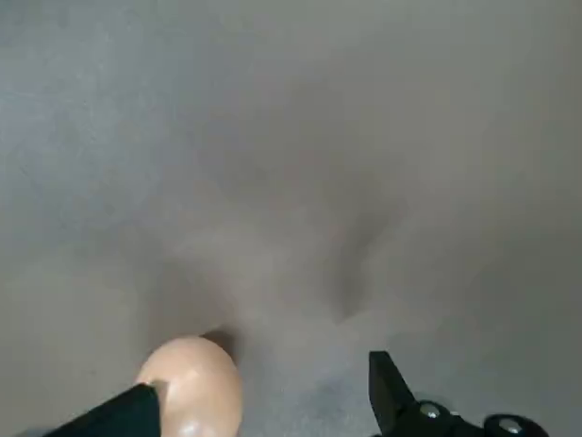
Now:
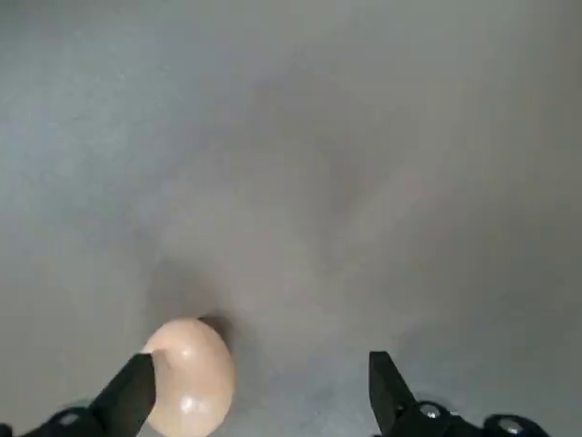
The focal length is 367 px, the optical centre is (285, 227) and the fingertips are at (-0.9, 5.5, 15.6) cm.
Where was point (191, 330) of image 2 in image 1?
[194, 352]
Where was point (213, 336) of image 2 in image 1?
[219, 356]
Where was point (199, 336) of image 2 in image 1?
[205, 356]
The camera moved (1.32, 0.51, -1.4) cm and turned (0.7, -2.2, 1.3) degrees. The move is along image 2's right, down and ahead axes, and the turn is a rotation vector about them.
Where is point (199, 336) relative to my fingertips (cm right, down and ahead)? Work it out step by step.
Match in image 1: (205, 356)
Lens distortion: small
With the camera's turn undone = (205, 356) rotated by (-0.7, 2.2, -1.3) degrees = (222, 362)
Parallax in y = 362 - 336 = 26 px
Pixels from centre = 362 - 227 = 135 px
Depth = (focal length * move down - pixels from centre * move ahead) / parallax = (367 * 0.51 - 135 * (-1.4)) / 26 = (187.17 - (-189)) / 26 = 376.17 / 26 = 14.5 cm
Right of the camera = (x - centre x) * depth / focal length = (199 - 285) * 14.5 / 367 = -3.4 cm
Down from the camera = (y - centre y) * depth / focal length = (336 - 227) * 14.5 / 367 = 4.3 cm
From the fingertips = (right, down, depth) - fingertips = (-3.4, 4.3, 14.5) - (-0.9, 5.5, 15.6) = (-2.5, -1.2, -1.1) cm
Between the fingers? maybe
